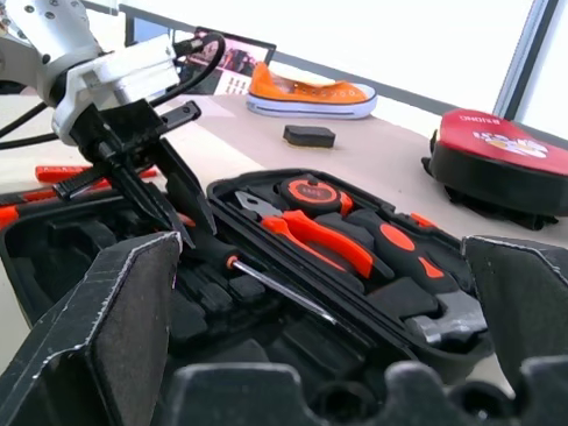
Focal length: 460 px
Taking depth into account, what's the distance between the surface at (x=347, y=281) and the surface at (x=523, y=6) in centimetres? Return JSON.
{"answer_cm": 68.6}
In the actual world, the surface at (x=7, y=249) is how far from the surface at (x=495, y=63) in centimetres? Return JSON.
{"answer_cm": 78.2}
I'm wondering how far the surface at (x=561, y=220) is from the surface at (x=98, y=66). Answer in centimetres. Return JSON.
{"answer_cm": 51.0}
